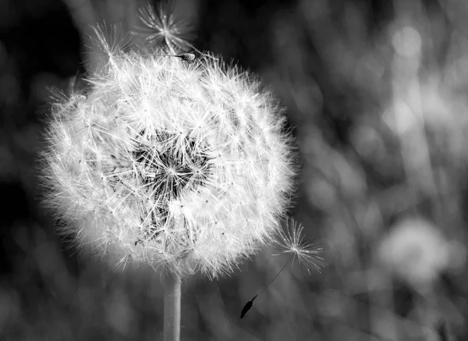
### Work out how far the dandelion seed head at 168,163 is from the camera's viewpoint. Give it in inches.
Looks like 4 in.

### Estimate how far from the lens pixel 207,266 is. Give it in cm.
About 11 cm from the camera.

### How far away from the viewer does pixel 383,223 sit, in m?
Looks like 0.14 m.

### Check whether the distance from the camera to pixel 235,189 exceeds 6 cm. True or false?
true

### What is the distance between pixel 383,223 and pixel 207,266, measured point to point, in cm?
Somewhere around 5 cm.

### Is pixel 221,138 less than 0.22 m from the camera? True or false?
true

